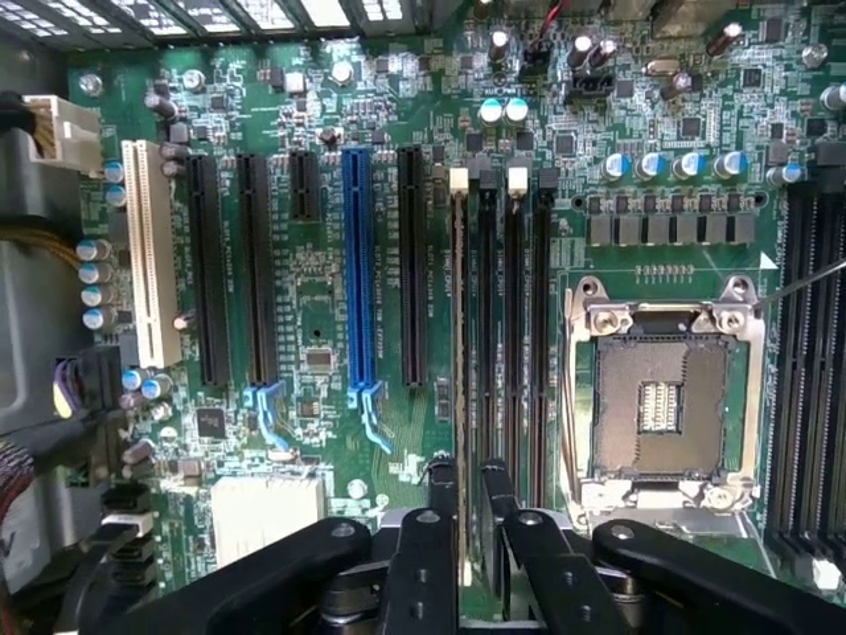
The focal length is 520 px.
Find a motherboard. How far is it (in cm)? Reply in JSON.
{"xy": [506, 234], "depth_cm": 19.5}
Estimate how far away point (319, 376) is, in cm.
21.1
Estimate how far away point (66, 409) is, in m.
0.177
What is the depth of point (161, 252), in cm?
19.9
